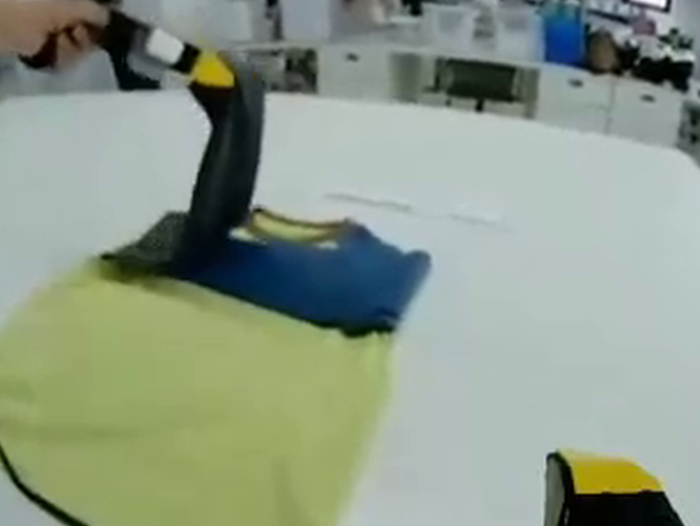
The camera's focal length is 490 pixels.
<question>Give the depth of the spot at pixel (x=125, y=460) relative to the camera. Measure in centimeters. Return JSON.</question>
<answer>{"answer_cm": 29.1}</answer>
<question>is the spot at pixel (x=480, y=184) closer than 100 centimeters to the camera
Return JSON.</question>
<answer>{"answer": true}</answer>
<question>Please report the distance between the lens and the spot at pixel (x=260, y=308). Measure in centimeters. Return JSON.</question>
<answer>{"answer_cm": 45.2}</answer>
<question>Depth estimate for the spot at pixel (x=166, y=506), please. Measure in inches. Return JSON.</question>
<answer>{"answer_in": 10.5}</answer>
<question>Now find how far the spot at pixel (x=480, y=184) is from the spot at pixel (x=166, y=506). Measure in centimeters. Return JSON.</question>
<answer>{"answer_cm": 63.6}</answer>
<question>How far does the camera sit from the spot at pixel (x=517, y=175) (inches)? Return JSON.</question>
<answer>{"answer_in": 30.6}</answer>
